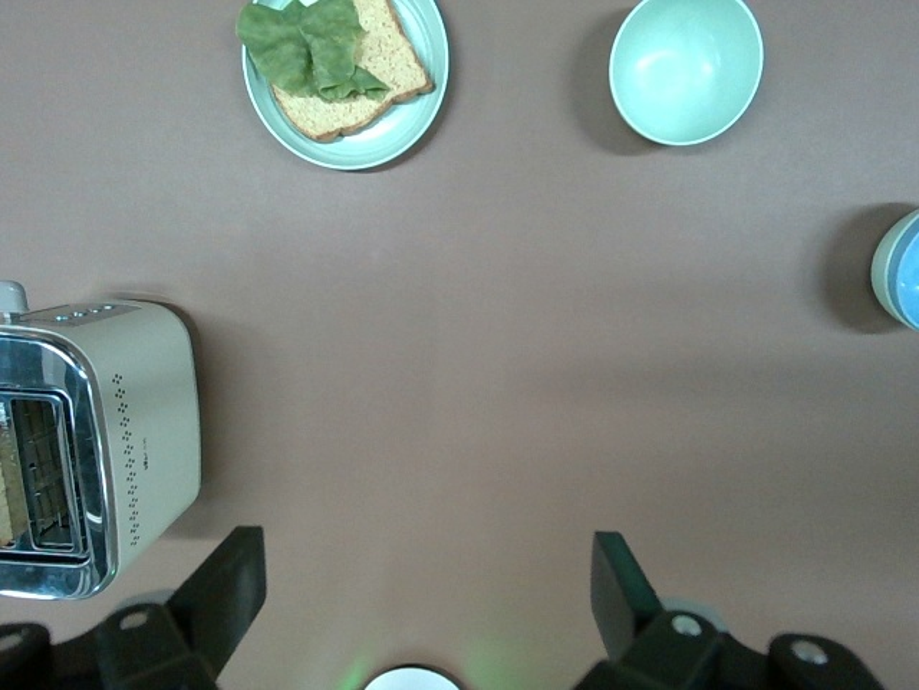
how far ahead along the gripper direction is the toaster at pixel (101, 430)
The toaster at pixel (101, 430) is 0.301 meters ahead.
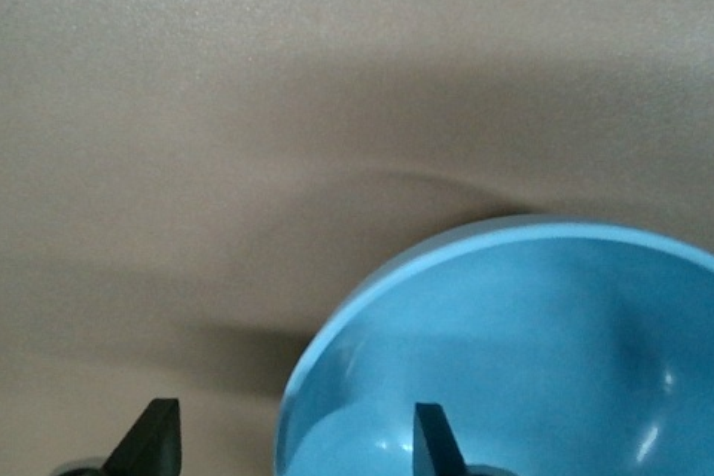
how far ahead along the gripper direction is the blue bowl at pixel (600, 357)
The blue bowl at pixel (600, 357) is 0.025 meters ahead.
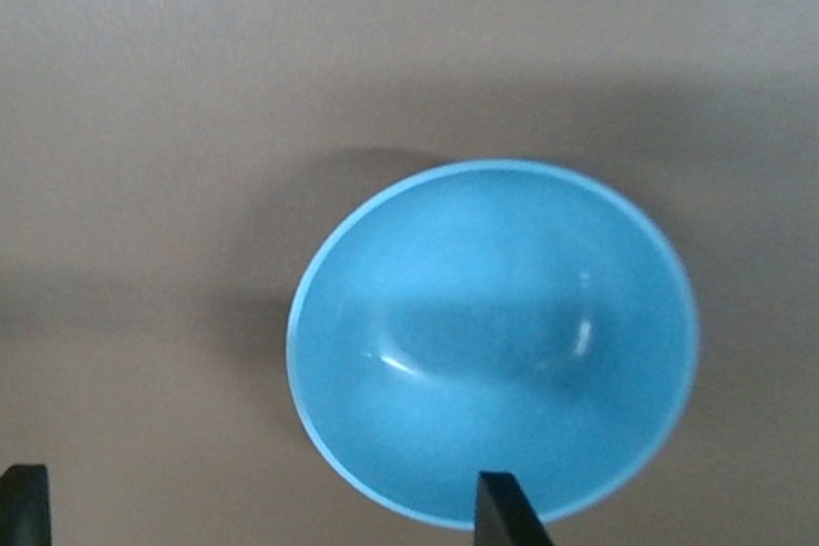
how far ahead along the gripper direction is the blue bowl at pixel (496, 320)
The blue bowl at pixel (496, 320) is 0.133 meters ahead.
